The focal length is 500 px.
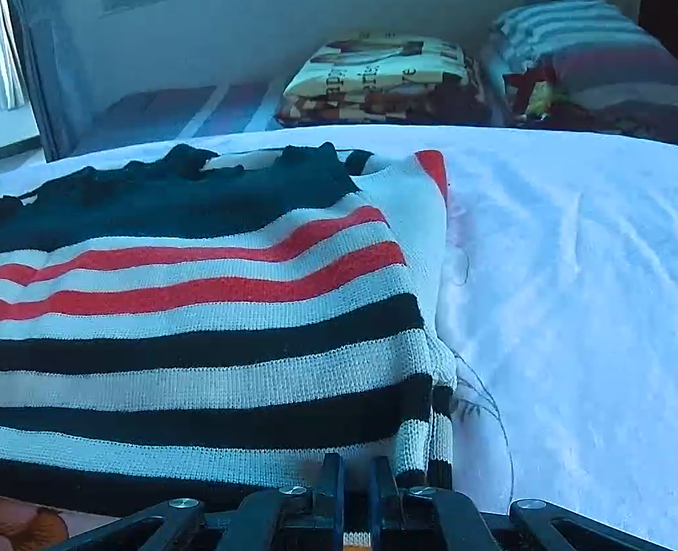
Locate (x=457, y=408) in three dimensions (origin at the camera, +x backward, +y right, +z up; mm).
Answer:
(-181, 46, -51)

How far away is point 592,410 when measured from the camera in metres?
0.17

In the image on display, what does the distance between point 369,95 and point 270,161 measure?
33.38 inches

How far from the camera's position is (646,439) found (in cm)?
15.9

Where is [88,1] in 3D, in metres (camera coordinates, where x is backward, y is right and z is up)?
(-1.475, -0.929, 1.060)

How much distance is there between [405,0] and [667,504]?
1.74m

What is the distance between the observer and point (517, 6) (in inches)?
58.90

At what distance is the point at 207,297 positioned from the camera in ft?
0.71

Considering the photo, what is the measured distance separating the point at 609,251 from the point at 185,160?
309 millimetres

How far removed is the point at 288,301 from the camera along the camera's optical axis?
8.42 inches

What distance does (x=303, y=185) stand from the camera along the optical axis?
0.29 m

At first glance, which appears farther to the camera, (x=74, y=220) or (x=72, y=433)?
(x=74, y=220)

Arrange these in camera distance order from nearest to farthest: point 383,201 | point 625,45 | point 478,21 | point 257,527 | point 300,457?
point 257,527, point 300,457, point 383,201, point 625,45, point 478,21

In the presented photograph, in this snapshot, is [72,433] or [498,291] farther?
[498,291]

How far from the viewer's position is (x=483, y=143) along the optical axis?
15.15 inches

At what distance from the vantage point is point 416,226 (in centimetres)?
25.7

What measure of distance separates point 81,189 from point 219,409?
27.5 centimetres

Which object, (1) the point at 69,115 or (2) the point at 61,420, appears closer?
(2) the point at 61,420

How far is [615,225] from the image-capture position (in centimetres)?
28.3

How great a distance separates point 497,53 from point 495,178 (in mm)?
1280

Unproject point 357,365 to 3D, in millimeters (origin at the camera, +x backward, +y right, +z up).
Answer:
(-180, 7, -33)

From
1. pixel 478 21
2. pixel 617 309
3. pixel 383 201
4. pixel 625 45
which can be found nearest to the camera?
pixel 617 309

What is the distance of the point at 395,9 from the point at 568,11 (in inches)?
23.23
